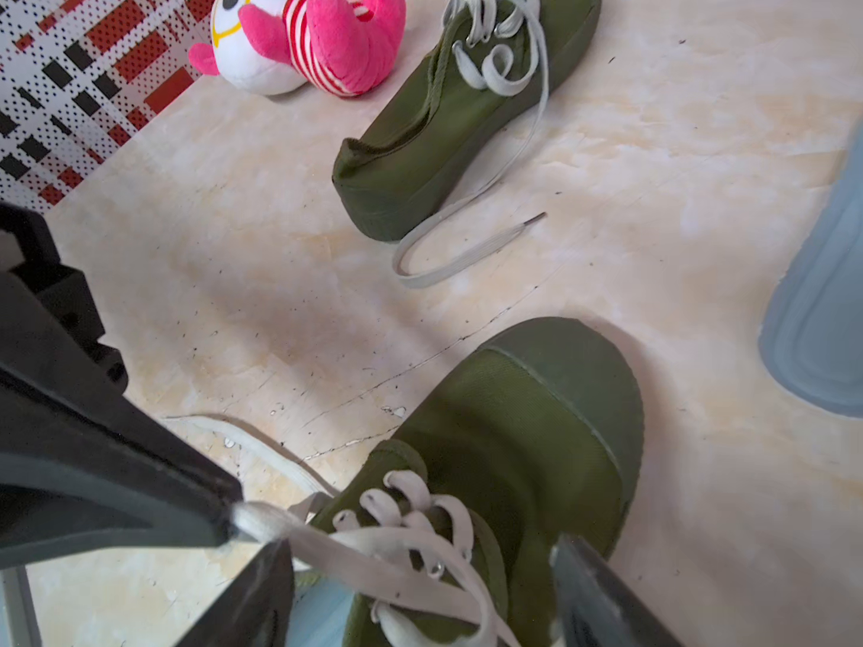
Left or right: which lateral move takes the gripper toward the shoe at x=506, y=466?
right
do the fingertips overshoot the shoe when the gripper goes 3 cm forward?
No.
